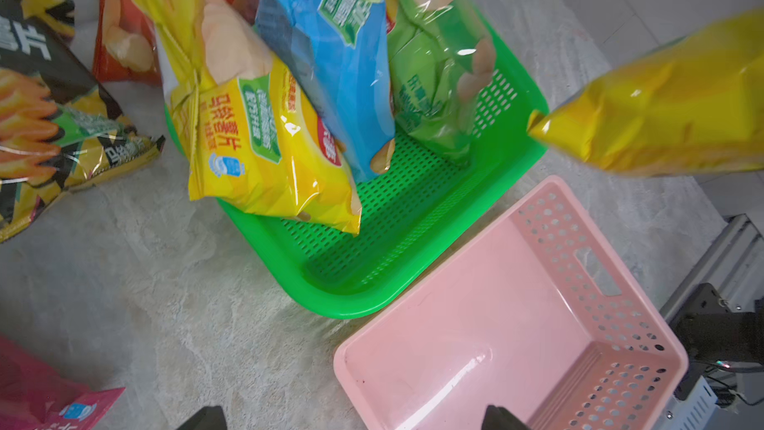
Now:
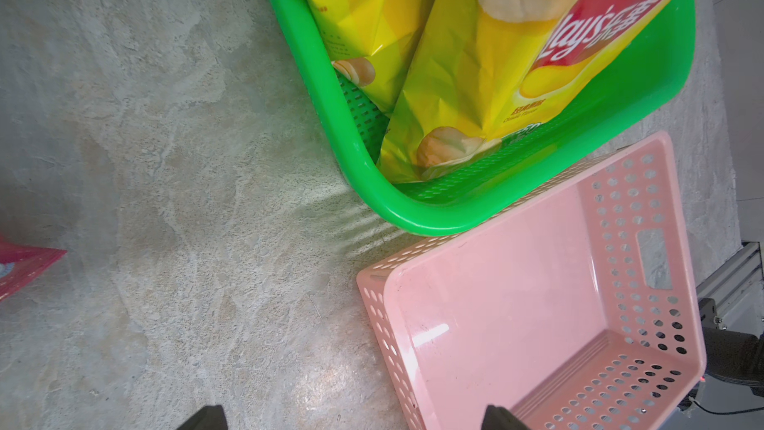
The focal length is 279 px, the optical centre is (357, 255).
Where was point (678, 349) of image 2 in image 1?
[657, 347]
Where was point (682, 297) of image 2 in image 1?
[634, 299]
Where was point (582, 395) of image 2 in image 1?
[578, 413]
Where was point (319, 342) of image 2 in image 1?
[313, 413]
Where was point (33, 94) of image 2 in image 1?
[102, 288]
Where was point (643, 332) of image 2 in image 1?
[622, 337]
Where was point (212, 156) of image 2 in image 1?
[213, 293]
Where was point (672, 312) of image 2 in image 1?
[634, 314]
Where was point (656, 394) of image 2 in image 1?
[645, 397]
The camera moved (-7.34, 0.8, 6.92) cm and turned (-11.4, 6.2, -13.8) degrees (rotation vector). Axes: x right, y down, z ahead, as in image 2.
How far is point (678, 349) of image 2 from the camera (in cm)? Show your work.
Same point in image 1: (657, 347)
Lens distortion: small
Without the rotation = (657, 347) rotated by (11.4, -6.2, 13.8) degrees = (565, 338)
Shift in x = 565 − 678 = -113 px
Pixels from centre = 565 − 357 = 208 px
Depth = (focal length × move right − pixels from centre × move ahead) / shift = (279 × (-7.34) − 208 × 6.92) / (-113) = (-2047.86 − 1439.36) / (-113) = -3487.22 / (-113) = 30.9 cm
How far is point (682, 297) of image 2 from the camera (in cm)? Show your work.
Same point in image 1: (634, 299)
Lens distortion: small
Without the rotation = (634, 299) rotated by (11.4, -6.2, 13.8) degrees = (563, 296)
Shift in x = 563 − 682 = -119 px
Pixels from centre = 563 − 357 = 206 px
Depth = (focal length × move right − pixels from centre × move ahead) / shift = (279 × (-7.34) − 206 × 6.92) / (-119) = (-2047.86 − 1425.52) / (-119) = -3473.38 / (-119) = 29.2 cm
